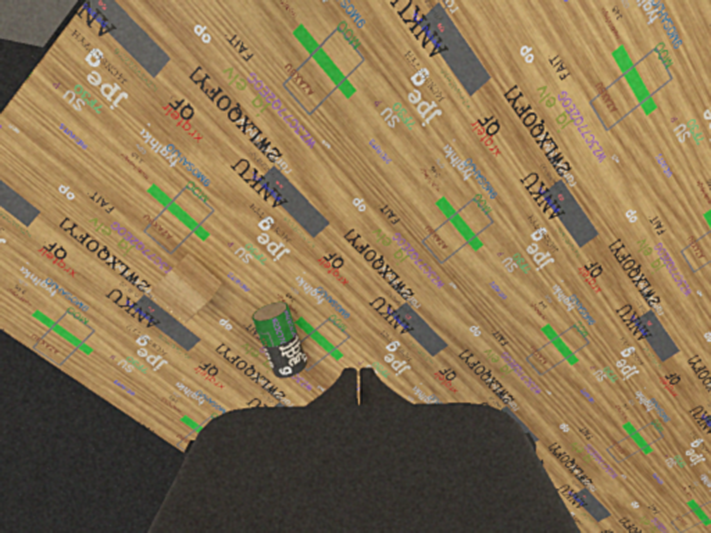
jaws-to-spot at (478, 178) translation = Right 10.2 cm, then up 5.8 cm, then forward 19.3 cm
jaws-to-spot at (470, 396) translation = Right 11.9 cm, then down 16.6 cm, then forward 20.5 cm
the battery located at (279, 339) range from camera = 34.1 cm
